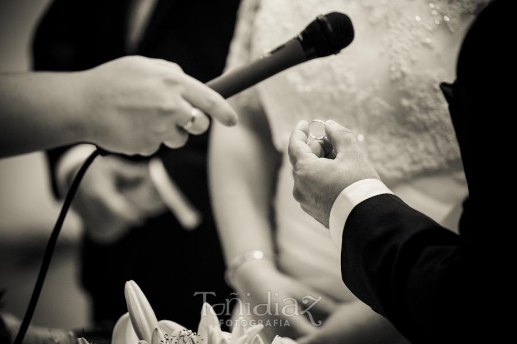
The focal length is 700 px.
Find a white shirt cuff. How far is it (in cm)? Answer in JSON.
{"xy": [350, 204], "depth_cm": 70.5}
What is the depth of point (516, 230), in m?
0.639
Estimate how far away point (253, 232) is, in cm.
94.1
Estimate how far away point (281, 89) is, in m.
0.930
